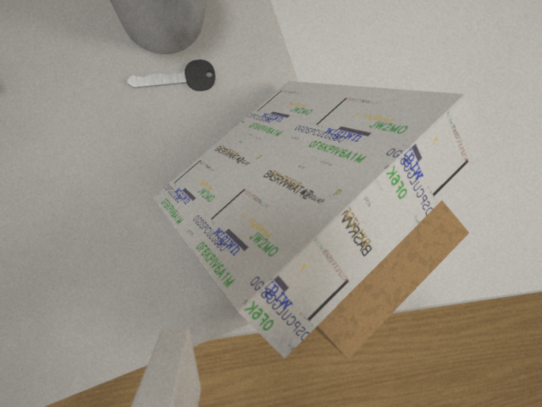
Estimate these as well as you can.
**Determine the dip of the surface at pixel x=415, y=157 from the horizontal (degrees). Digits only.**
26

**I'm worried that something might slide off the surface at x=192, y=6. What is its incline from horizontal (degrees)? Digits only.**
89

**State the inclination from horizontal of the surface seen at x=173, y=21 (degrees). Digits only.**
89

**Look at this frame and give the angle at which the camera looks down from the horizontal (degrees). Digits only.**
80

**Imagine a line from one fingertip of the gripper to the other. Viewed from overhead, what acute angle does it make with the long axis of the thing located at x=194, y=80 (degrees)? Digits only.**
8

